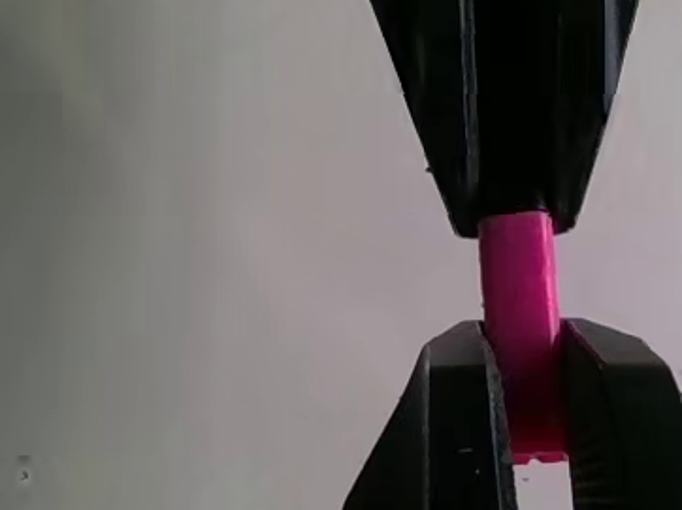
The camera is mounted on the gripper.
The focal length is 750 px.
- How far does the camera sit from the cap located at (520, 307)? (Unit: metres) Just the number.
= 0.092
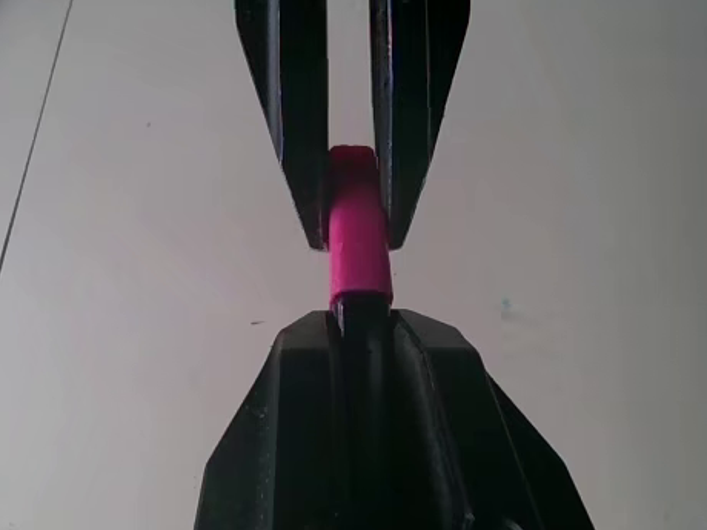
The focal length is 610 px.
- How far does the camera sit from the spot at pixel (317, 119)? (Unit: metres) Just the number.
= 0.099
